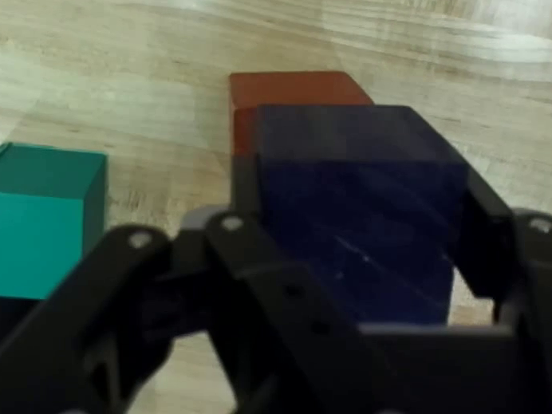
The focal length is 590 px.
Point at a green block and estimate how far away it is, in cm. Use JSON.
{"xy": [21, 239], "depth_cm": 21.4}
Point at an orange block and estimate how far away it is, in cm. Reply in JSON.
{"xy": [293, 88], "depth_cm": 22.4}
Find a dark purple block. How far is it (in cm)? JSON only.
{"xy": [364, 223], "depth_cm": 14.1}
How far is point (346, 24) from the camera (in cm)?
23.9
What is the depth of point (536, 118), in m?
0.254
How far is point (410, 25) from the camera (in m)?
0.239
